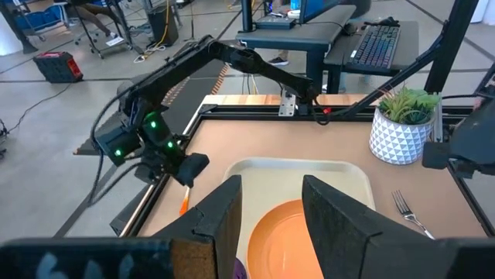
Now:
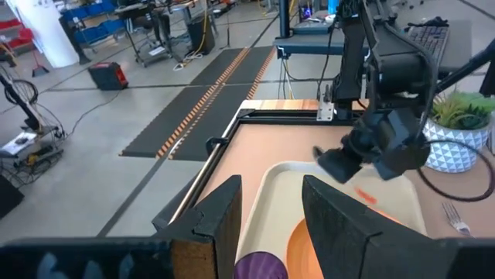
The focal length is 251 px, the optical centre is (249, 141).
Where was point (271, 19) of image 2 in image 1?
[237, 12]
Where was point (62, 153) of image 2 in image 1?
[4, 152]
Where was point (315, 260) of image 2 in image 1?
[275, 256]
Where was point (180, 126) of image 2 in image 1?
hidden
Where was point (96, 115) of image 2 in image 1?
[45, 110]
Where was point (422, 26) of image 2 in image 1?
[377, 25]
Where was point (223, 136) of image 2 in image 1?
[184, 133]
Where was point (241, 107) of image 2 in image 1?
[203, 102]
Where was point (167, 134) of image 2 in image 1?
hidden
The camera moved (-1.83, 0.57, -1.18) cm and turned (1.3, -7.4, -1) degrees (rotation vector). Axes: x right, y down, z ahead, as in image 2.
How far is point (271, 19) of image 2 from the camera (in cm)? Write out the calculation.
Same point in image 1: (237, 12)
Lens distortion: small
Corrected for the turn = (237, 12) rotated by (-1.3, 7.4, 1) degrees = (272, 19)
Shift in x = 272 - 271 = 1 px, too small to triangulate
Depth ≈ 619.4 cm
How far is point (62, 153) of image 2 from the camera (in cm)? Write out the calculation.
Same point in image 1: (4, 152)
Lens distortion: small
Corrected for the turn = (4, 152) rotated by (-1.3, 7.4, 1) degrees = (60, 153)
Shift in x = 60 - 62 = -2 px, too small to triangulate
Depth ≈ 294.3 cm
